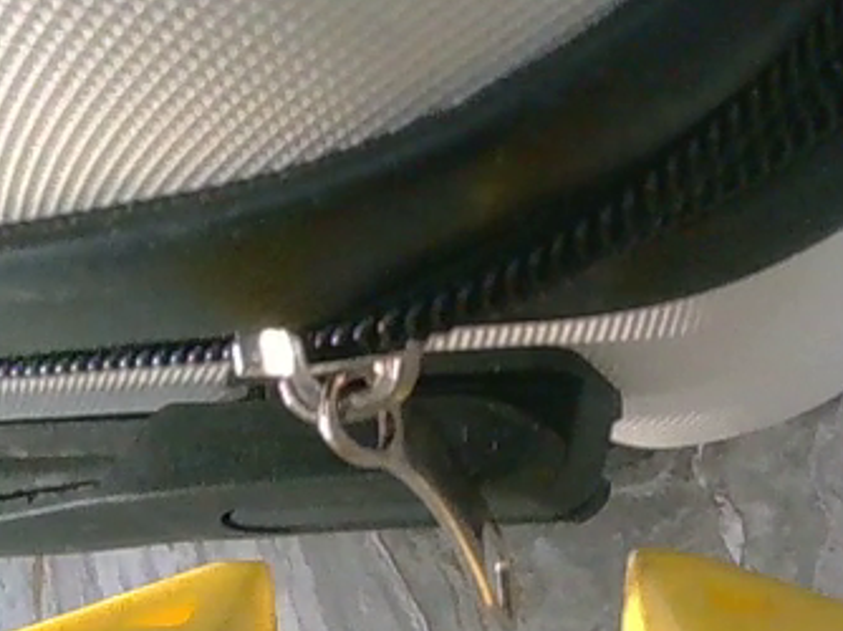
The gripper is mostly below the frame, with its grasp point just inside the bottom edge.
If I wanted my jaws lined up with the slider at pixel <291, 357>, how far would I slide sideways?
left by 1.2 centimeters
